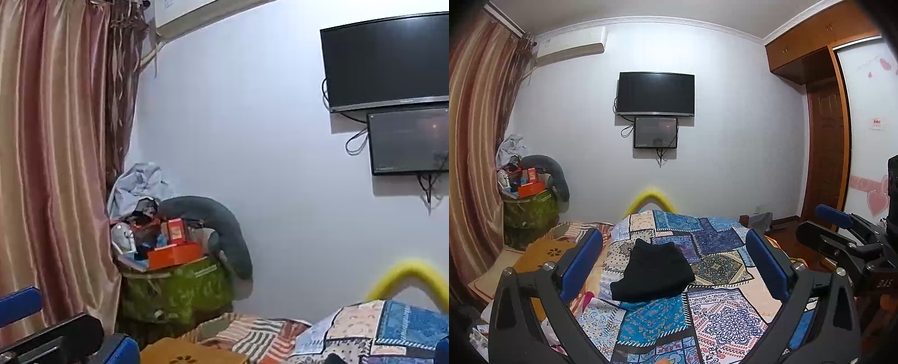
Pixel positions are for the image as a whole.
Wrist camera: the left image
**Question:** Could you figure out which of point [161, 178] and point [157, 301] is farther away?
1. point [157, 301]
2. point [161, 178]
**Answer:** 2

**Question:** please estimate depth for point [143, 213]
1. 19.09m
2. 9.07m
3. 4.31m
4. 2.05m
**Answer:** 4

**Question:** Tell me the distance between the camera and point [273, 64].
1. 1.79m
2. 0.43m
3. 0.21m
4. 0.88m
**Answer:** 1

**Question:** Which is the more faraway one, point [30, 271] or point [145, 178]?
1. point [145, 178]
2. point [30, 271]
**Answer:** 1

**Question:** Distance from camera to point [63, 60]: does it exceed 3m?
1. No
2. Yes
**Answer:** 1

**Question:** I'm wondering how far point [157, 301] is from point [63, 60].
1. 2.27m
2. 3.53m
3. 1.46m
**Answer:** 3

